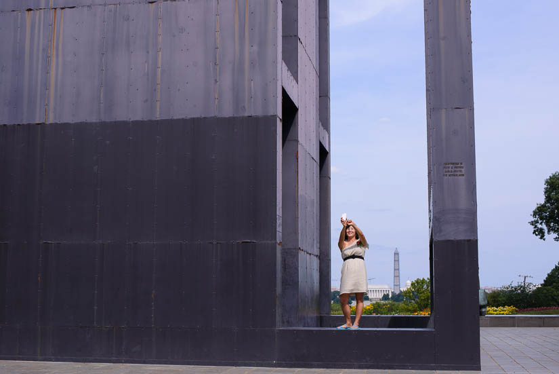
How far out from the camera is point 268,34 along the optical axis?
44.9 ft

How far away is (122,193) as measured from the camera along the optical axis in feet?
45.6

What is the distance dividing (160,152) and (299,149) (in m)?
3.70

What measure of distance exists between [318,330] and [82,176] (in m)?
5.94

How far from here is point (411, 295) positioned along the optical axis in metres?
36.3

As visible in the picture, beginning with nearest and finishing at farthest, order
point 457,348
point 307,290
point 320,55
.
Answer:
point 457,348, point 307,290, point 320,55

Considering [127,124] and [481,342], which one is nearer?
[127,124]

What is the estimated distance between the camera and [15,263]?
14234 millimetres

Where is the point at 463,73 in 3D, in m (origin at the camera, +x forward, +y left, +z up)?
(13.05, -3.61, 2.22)

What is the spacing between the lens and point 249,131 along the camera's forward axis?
13.6 meters

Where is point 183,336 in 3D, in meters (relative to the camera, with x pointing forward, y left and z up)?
(13.27, 1.91, -2.98)

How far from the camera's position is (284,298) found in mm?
15164

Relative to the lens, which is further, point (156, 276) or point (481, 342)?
point (481, 342)

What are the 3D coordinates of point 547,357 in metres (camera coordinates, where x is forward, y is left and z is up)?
(14.59, -5.89, -3.73)

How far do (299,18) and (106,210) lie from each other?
6.70 m

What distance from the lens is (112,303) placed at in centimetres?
1368

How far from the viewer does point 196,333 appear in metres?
13.2

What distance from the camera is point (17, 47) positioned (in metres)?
14.7

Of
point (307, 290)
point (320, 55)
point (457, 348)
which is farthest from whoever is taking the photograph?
point (320, 55)

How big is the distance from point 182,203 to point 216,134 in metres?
1.57

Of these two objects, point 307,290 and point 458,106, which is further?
point 307,290

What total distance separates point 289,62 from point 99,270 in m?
6.67

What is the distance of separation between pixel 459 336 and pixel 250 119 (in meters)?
5.87
